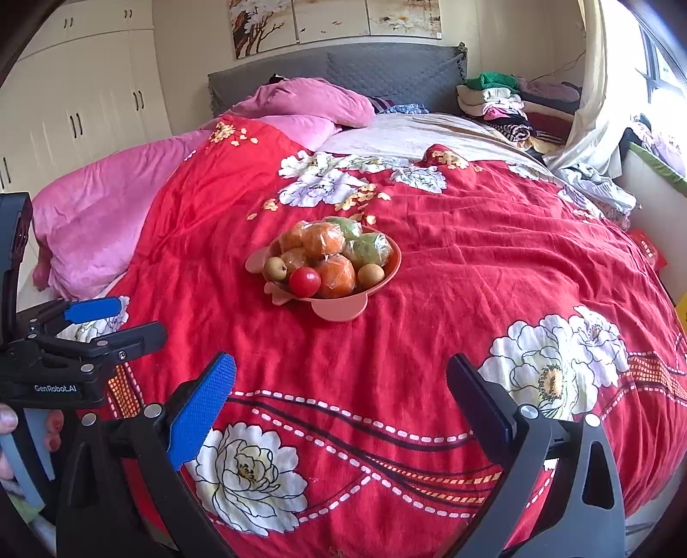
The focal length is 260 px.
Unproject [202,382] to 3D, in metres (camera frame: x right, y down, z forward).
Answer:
(-0.051, 0.037, 0.083)

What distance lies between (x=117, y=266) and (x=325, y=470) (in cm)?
45.0

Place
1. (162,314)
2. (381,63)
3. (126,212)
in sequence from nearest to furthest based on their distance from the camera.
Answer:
(162,314) < (126,212) < (381,63)

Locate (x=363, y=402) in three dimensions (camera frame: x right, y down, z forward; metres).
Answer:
(0.016, 0.084, 0.170)

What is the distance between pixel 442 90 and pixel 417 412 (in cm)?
215.9

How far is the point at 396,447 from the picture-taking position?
14.4 centimetres

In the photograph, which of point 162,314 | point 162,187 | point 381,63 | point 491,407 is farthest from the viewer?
point 381,63

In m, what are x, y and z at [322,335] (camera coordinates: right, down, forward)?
(-0.014, 0.044, 0.216)

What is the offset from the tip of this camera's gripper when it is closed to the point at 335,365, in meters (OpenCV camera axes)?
(-0.005, 0.027, 0.066)

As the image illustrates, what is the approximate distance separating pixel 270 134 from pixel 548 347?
62.4 centimetres

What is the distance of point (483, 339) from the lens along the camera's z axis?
0.180m

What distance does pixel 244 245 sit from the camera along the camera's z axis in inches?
12.58

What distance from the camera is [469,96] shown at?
1.321 m

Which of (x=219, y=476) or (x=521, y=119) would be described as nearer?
(x=219, y=476)

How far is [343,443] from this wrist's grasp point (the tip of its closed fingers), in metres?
0.072

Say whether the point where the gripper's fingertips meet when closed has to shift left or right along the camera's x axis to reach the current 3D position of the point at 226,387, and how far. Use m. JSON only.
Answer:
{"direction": "left", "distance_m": 0.049}

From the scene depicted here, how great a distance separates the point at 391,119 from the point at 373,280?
1346 millimetres

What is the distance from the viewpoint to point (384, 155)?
644 millimetres

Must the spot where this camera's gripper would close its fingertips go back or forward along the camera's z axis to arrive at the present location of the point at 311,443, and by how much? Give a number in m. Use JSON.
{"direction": "forward", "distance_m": 0.023}

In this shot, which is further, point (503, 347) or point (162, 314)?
point (162, 314)

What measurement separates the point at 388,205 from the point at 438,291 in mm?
169

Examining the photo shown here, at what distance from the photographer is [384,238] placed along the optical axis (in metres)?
0.264

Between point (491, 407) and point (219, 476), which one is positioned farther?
point (219, 476)

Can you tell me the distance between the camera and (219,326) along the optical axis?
0.237 metres

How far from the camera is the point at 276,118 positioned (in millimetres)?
615

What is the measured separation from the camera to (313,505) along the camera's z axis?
122mm

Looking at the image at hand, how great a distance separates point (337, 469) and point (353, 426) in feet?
0.107
